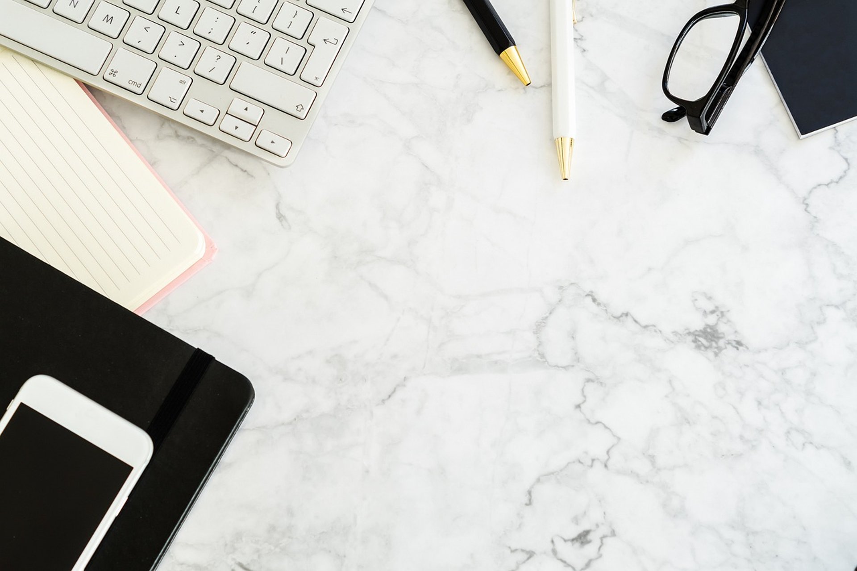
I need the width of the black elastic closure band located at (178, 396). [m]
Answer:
Somewhere near 0.009 m.
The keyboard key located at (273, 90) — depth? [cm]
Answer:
Close to 41.8 cm.
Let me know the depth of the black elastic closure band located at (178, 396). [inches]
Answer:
Maybe 14.6 in.
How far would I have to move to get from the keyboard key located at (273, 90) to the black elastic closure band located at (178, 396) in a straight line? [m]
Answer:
Around 0.157 m, point to point.
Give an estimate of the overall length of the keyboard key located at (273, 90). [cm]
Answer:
Maybe 4.1 cm.
